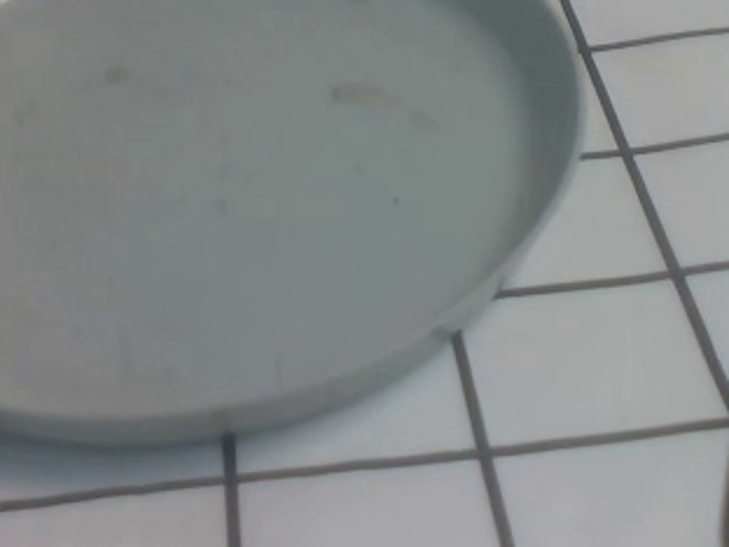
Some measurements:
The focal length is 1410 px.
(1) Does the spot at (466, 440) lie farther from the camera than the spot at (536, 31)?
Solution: no
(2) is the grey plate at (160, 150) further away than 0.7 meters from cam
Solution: no
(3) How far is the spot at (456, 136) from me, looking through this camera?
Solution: 0.336 meters
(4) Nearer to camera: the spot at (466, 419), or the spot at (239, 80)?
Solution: the spot at (466, 419)
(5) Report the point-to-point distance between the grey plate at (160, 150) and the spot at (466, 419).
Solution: 0.107 meters
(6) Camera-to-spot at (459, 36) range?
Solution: 0.362 meters
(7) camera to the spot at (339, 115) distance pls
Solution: 0.344 meters
